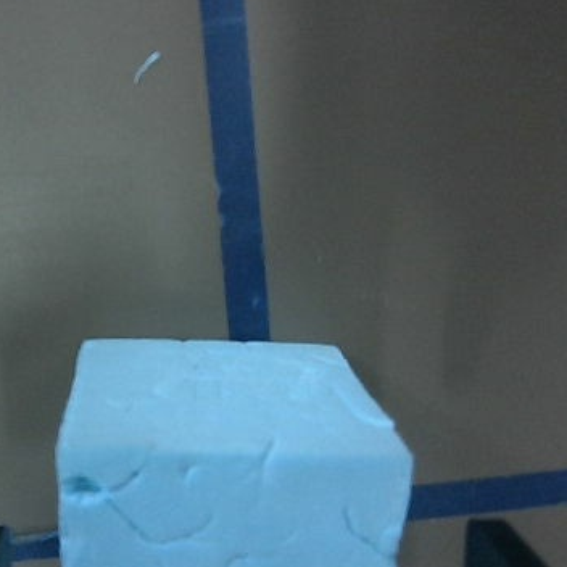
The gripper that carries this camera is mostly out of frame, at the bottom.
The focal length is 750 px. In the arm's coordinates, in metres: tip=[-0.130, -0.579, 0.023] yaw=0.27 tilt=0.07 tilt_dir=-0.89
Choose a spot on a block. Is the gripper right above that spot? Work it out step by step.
Block: pixel (231, 503)
Spot straight below the gripper: (233, 539)
Offset right in the image: about -0.003 m
Offset up in the image: about 0.026 m
Image right, in the arm's axes = (cos(yaw), sin(yaw)) = (cos(0.27), sin(0.27)) = (0.964, 0.267)
Image up, in the arm's axes = (-sin(yaw), cos(yaw)) = (-0.267, 0.964)
Move = offset right * image right + offset up * image up = -0.003 * (0.964, 0.267) + 0.026 * (-0.267, 0.964) = (-0.010, 0.024) m
Goal = tip + move = (-0.130, -0.579) + (-0.010, 0.024) = (-0.140, -0.555) m
Distance to move = sqrt((-0.010)^2 + 0.024^2) = 0.026 m
Lined up (within 0.02 m)? 0.026 >= 0.02, so no
